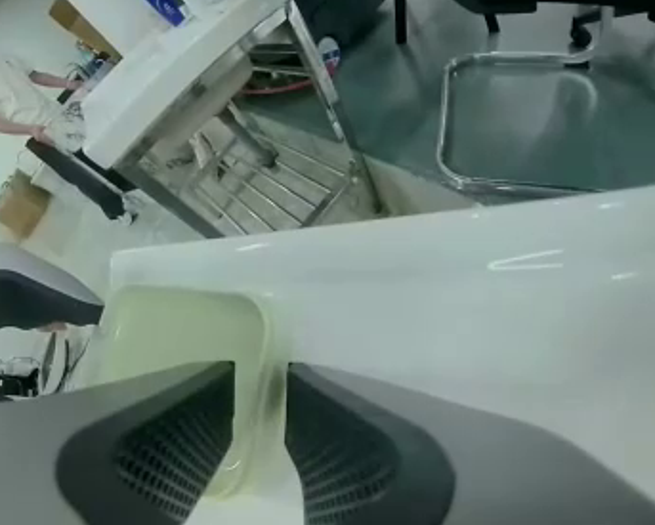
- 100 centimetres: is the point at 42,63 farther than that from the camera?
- yep
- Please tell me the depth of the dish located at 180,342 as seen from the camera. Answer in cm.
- Looks like 13 centimetres.
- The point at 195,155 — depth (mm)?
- I'd say 1394 millimetres.
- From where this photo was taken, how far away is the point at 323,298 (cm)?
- The point at 323,298 sits about 12 centimetres away.
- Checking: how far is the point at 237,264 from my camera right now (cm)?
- Estimated at 14 centimetres.
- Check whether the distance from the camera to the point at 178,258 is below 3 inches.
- nope
